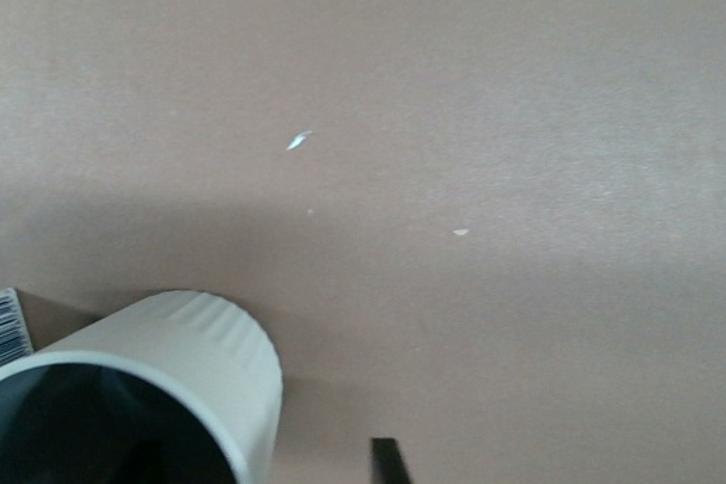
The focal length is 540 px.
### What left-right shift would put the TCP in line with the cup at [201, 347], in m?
0.019 m left.

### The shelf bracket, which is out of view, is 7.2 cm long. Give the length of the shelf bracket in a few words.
7.2 cm

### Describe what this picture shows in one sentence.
A white cylindrical container with a dark interior and ridges near its far end lies on a brown surface with a few small pale specks, with part of a barcode at the left edge and a dark object at the bottom edge.

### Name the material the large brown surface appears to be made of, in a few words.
Cardboard or brown paper

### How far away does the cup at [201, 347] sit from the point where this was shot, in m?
Approx. 0.159 m.

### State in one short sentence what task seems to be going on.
A gripper seems to be moving near a container lying on a flat surface, perhaps to pick it up.

